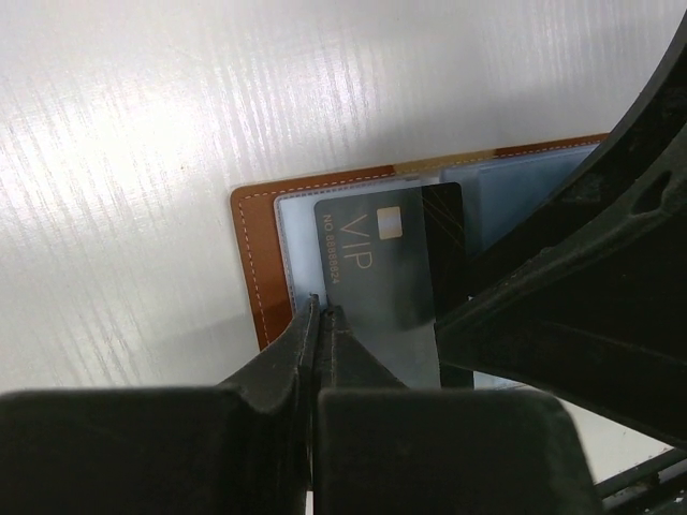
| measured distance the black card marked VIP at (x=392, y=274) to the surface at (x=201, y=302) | 68 millimetres. |
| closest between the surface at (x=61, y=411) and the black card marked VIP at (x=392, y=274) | The surface at (x=61, y=411). |
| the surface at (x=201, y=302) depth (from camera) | 147 millimetres. |
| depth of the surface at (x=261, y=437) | 45 millimetres. |
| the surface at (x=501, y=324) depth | 119 millimetres. |
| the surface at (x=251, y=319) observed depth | 152 millimetres. |
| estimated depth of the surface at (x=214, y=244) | 144 millimetres. |
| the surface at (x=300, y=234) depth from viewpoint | 146 millimetres. |
